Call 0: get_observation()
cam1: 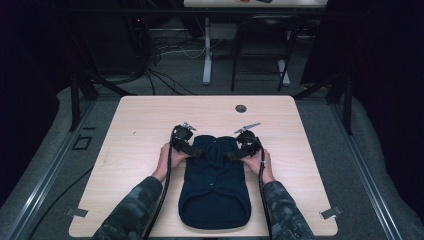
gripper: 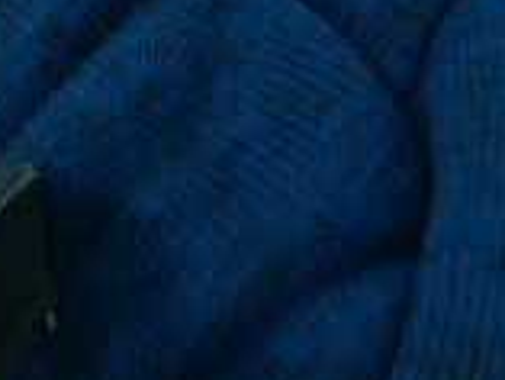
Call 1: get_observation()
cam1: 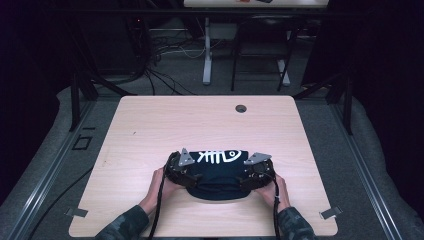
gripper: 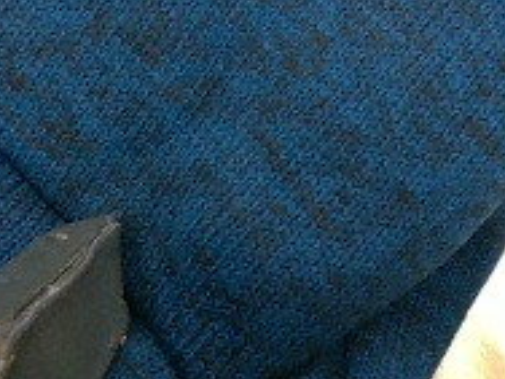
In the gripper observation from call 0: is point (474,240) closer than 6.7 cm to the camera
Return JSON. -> {"value": false}
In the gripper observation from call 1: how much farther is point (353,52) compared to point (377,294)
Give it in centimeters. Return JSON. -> {"value_cm": 2.4}
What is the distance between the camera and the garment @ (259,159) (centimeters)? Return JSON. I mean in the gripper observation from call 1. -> {"value_cm": 10.6}
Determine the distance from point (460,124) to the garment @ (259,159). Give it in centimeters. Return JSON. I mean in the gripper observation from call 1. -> {"value_cm": 3.7}
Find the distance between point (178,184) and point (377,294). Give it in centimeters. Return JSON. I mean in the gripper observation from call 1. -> {"value_cm": 3.6}
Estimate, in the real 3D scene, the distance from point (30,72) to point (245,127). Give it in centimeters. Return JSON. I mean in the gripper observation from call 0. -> {"value_cm": 3.1}
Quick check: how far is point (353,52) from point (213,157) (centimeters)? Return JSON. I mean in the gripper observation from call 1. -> {"value_cm": 3.3}
